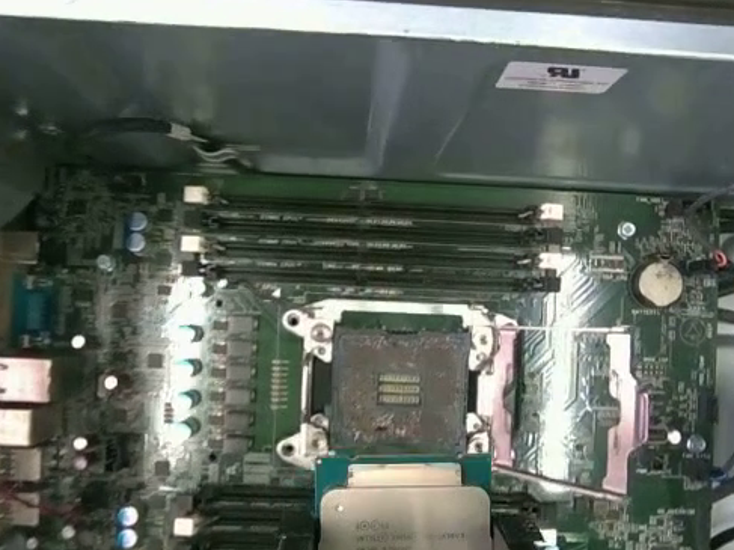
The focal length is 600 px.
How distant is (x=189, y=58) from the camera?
5.95 inches

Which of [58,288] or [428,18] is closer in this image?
[428,18]

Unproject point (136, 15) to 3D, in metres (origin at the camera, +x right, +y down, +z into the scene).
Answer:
(-0.044, -0.049, 0.116)

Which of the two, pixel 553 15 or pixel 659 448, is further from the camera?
pixel 659 448

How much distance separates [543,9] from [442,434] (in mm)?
183

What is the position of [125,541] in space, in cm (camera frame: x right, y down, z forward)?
(-10.1, 11.2, 24.2)

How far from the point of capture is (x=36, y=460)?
9.34 inches

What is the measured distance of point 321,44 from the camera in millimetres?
124

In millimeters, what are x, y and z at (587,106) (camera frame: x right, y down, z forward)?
(64, -49, 176)

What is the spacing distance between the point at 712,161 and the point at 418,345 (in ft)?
0.439

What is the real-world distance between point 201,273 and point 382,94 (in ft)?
0.376

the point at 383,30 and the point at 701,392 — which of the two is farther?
the point at 701,392

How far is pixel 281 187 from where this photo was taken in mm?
265

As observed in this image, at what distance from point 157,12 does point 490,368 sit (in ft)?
0.627

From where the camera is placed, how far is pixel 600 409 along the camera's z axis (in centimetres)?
26.4

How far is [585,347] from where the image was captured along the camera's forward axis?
26.6cm

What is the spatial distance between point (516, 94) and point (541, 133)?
3.6cm

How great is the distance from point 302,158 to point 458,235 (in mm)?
75

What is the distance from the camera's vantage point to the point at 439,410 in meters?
0.257

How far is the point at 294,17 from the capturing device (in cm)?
11.7

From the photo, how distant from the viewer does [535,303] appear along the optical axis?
266 mm
